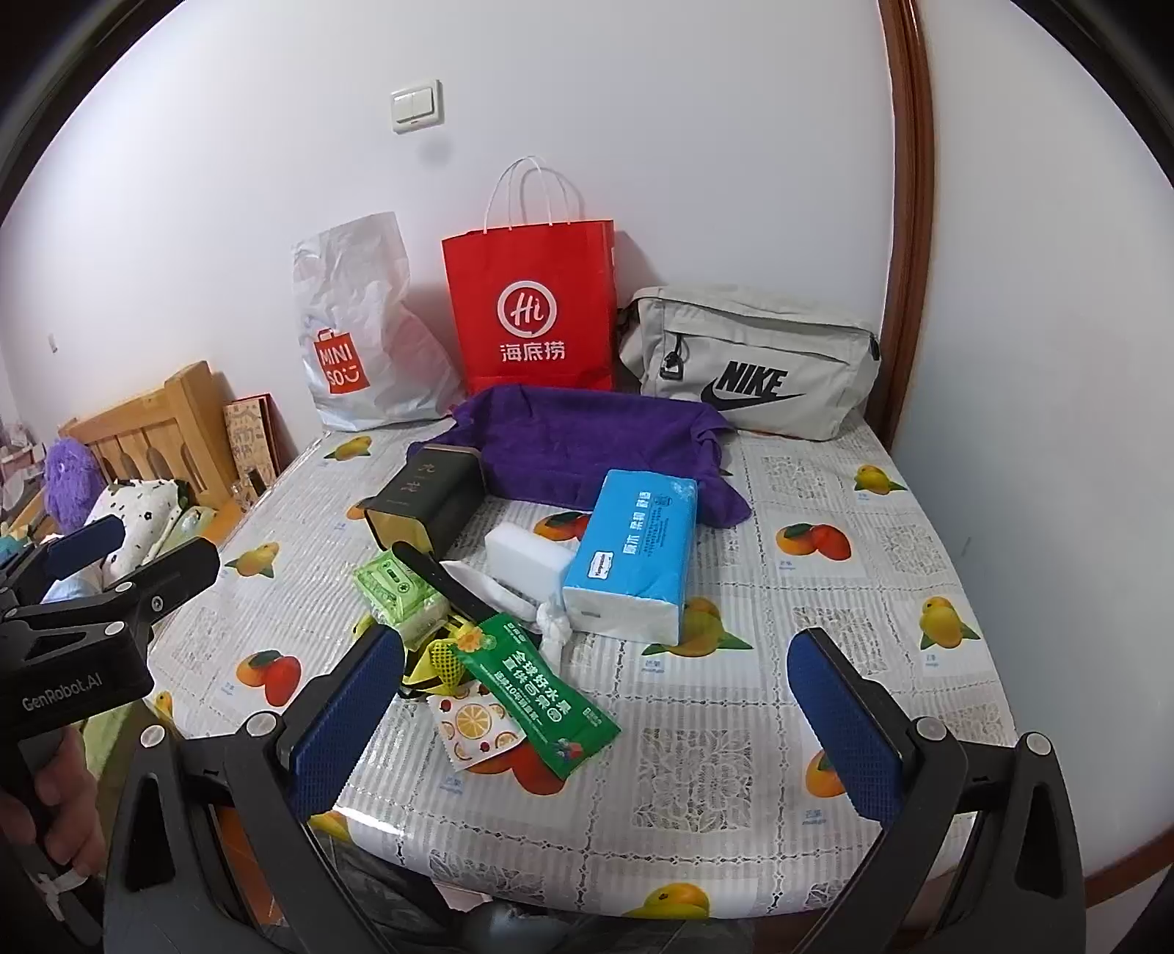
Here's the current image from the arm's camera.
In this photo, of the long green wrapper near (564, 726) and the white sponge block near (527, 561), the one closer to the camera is the long green wrapper.
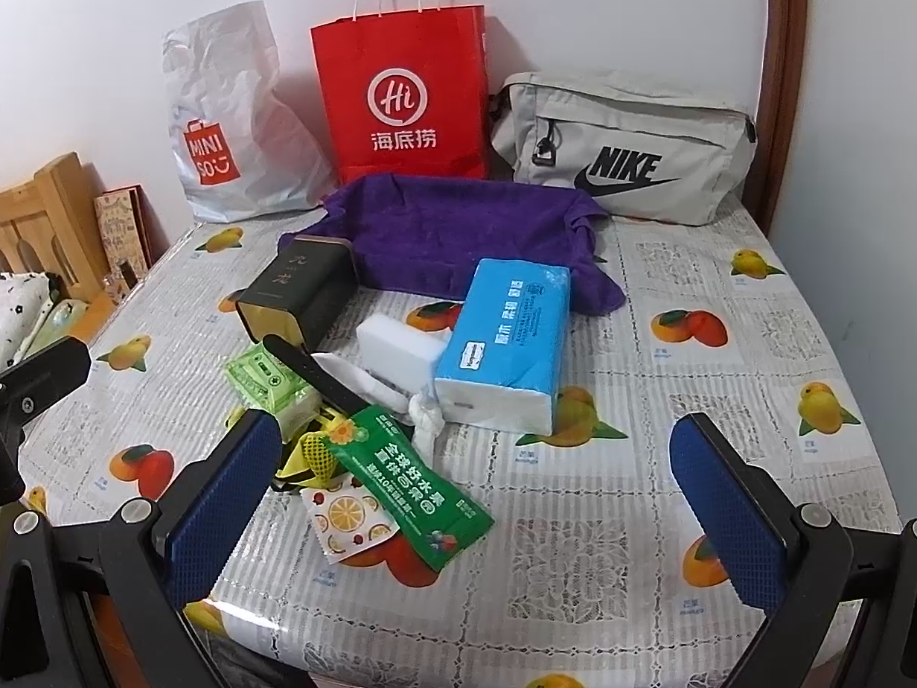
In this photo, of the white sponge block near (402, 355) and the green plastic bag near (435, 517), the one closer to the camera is the green plastic bag.
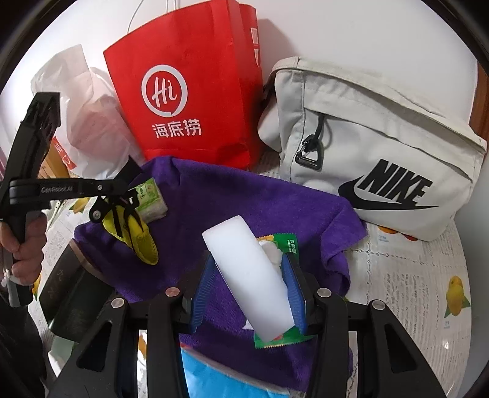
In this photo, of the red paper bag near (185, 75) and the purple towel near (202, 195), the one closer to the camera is the red paper bag.
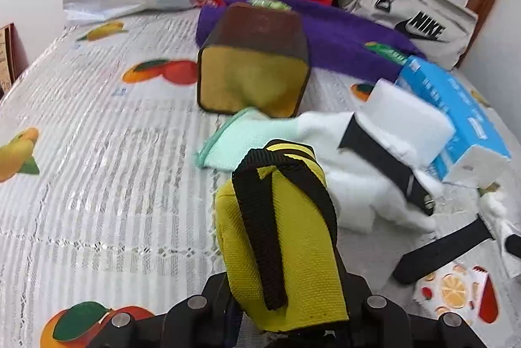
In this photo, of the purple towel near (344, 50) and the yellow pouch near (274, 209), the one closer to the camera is the yellow pouch.
